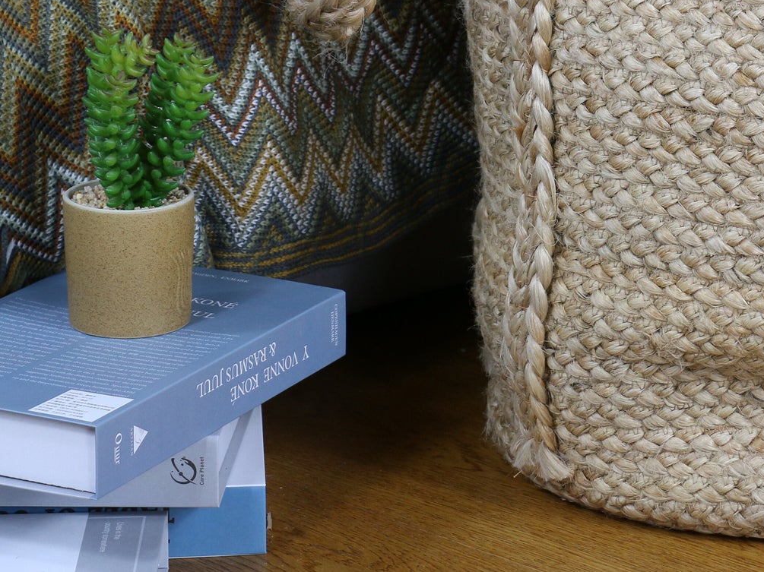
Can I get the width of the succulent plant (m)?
0.057m.
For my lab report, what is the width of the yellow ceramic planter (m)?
0.061m.
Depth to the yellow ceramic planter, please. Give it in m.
0.923m.
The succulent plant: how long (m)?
0.083m.
